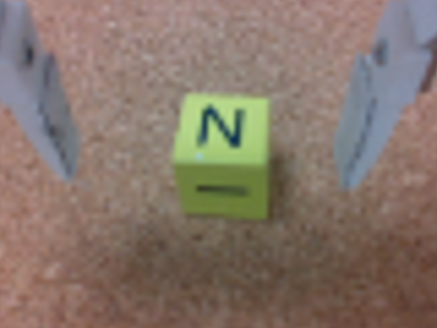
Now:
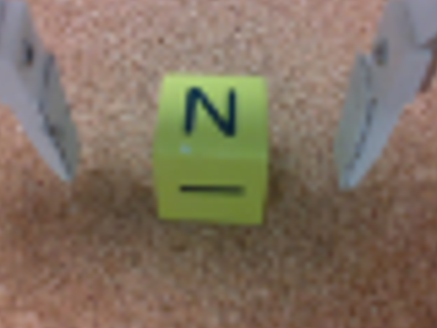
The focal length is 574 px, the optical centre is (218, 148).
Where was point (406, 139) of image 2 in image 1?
[399, 148]
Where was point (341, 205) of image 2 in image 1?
[336, 204]
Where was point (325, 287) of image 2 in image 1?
[316, 272]
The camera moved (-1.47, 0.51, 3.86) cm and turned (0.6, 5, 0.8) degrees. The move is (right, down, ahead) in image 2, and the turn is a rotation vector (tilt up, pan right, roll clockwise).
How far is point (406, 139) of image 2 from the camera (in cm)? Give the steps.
In image 1: (399, 148)
Lens distortion: small
Without the rotation = (399, 148) rotated by (-0.6, -5, -0.8) degrees = (345, 152)
Disparity in x = 345 − 406 = -61 px
Pixels from centre = 345 − 218 = 127 px
Depth = (focal length × move right − pixels from centre × move ahead) ÷ disparity = (574 × (-1.47) − 127 × 3.86) ÷ (-61) = (-843.78 − 490.22) ÷ (-61) = -1334 ÷ (-61) = 21.9 cm
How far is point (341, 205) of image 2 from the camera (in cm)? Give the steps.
In image 1: (336, 204)
Lens distortion: small
Without the rotation = (336, 204) rotated by (-0.6, -5, -0.8) degrees = (285, 208)
Disparity in x = 285 − 341 = -56 px
Pixels from centre = 285 − 218 = 67 px
Depth = (focal length × move right − pixels from centre × move ahead) ÷ disparity = (574 × (-1.47) − 67 × 3.86) ÷ (-56) = (-843.78 − 258.62) ÷ (-56) = -1102.4 ÷ (-56) = 19.7 cm
